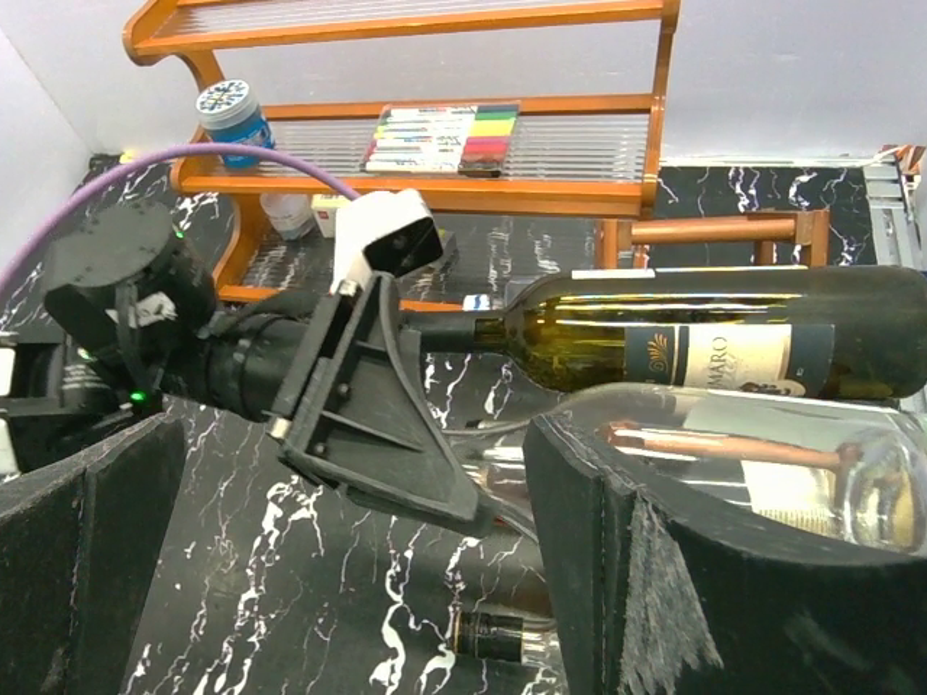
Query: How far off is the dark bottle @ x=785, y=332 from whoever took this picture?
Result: I'd say 12.7 inches.
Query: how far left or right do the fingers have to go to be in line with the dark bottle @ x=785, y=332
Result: That's 8.5 inches right.
